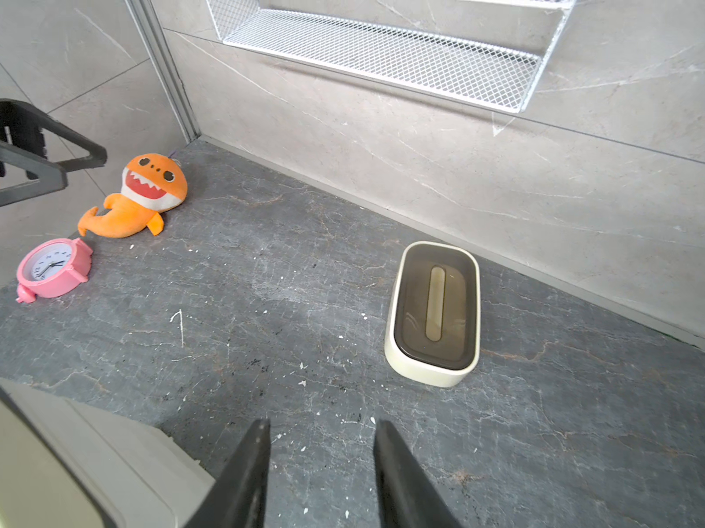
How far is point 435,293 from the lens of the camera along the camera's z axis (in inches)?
18.10

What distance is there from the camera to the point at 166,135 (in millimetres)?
761

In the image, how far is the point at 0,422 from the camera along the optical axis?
158 millimetres

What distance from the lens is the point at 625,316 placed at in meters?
0.534

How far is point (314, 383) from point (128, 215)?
483 mm

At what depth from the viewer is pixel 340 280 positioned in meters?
0.541

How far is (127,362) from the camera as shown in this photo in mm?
446

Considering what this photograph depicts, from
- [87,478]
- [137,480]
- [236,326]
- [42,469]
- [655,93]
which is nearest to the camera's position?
[42,469]

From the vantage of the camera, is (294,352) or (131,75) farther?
(131,75)

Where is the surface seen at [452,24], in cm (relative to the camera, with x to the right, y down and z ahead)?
(12.6, -28.7, 39.6)

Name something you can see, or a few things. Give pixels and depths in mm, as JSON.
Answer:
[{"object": "brown lid", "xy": [432, 313], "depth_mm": 441}, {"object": "orange shark plush", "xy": [137, 196], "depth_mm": 554}]

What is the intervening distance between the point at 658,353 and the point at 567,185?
27.6 cm

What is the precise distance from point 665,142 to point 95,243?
0.924 meters

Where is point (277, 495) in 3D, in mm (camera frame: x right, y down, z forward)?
(-96, 273, 367)

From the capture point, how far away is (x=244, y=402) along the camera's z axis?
16.69 inches

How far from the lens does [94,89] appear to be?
0.581 meters

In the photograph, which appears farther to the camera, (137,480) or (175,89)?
(175,89)

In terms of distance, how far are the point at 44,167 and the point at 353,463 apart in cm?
43.1
